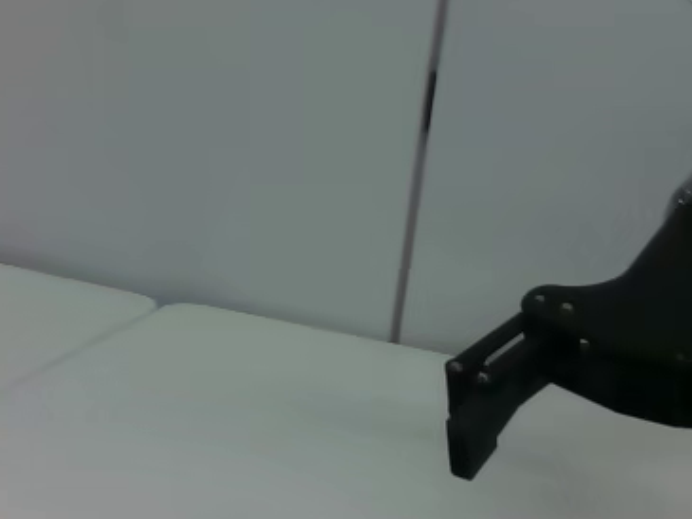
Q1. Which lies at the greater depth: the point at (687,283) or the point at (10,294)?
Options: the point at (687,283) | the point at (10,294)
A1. the point at (10,294)

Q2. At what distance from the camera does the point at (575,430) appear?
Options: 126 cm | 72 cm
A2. 72 cm

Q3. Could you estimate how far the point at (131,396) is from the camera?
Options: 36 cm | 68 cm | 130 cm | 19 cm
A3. 68 cm

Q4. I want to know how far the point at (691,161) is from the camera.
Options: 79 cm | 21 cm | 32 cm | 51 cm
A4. 79 cm

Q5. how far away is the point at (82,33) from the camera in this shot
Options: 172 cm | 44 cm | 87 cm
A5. 87 cm

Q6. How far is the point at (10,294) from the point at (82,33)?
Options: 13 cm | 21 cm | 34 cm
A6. 21 cm

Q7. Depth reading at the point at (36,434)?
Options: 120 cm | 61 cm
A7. 61 cm

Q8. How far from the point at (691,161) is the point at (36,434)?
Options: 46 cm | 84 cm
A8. 46 cm

